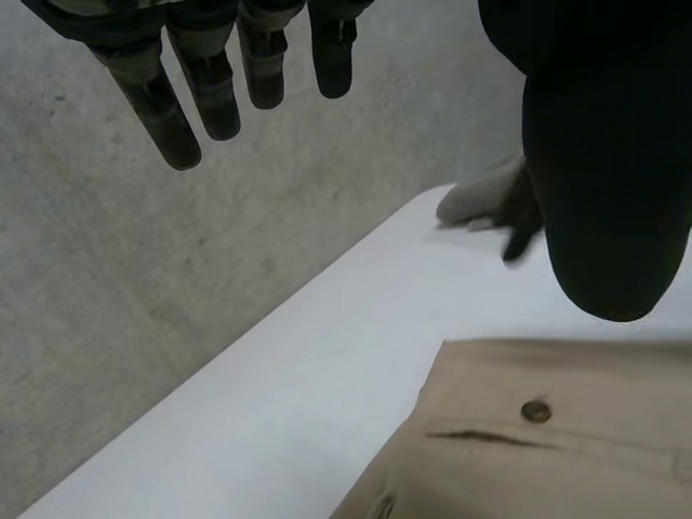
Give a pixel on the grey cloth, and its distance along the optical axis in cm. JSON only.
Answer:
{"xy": [488, 195], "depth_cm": 60.4}

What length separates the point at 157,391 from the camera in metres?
0.629

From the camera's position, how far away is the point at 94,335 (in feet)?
1.900

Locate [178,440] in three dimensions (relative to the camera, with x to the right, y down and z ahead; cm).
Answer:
(-19.9, 21.1, 50.0)

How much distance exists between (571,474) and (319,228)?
2.055 feet

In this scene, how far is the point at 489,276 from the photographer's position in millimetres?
508

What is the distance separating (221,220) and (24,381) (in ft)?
1.114

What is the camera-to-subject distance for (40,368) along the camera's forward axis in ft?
1.775

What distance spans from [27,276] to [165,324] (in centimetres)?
18.5

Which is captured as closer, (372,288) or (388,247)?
(372,288)

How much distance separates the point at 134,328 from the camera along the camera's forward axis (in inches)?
24.06

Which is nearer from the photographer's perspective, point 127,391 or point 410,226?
point 127,391

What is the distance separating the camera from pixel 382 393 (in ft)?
1.329

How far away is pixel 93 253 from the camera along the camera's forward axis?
57.9cm

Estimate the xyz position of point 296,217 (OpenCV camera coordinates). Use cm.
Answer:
(-9.2, -8.3, 78.1)

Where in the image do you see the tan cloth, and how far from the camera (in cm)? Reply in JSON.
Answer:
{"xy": [561, 443], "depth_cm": 26.6}

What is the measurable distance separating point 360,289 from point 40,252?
1.420 feet

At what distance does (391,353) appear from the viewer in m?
0.459

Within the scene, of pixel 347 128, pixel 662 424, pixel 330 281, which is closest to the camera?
pixel 662 424
